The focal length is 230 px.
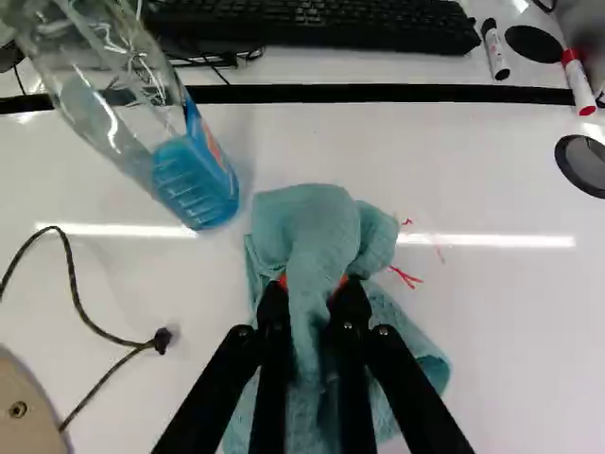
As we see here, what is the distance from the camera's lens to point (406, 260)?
0.715ft

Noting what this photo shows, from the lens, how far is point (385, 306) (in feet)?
0.515

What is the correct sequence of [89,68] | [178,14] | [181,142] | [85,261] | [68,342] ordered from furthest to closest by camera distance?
[178,14], [85,261], [68,342], [181,142], [89,68]

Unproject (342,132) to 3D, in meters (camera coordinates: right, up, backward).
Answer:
(0.039, 0.124, -0.273)

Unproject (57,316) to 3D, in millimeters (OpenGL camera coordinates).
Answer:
(-233, -74, -201)

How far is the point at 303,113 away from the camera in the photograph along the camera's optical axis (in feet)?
0.929

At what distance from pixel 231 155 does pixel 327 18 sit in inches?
9.02

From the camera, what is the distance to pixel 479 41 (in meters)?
0.290

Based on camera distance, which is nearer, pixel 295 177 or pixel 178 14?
pixel 295 177

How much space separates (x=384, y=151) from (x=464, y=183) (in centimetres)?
9.4

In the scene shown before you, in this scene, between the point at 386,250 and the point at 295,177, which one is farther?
the point at 295,177

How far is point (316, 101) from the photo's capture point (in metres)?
0.294

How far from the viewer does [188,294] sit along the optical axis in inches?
8.15

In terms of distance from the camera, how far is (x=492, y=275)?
0.698ft

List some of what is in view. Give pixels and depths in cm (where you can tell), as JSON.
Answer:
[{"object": "bottle", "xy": [195, 175], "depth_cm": 16.3}, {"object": "keyboard", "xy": [313, 20], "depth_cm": 28.8}, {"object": "towel", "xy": [320, 221]}]

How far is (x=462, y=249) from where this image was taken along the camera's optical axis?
222mm

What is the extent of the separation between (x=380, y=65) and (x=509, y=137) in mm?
188

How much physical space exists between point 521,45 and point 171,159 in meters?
0.500
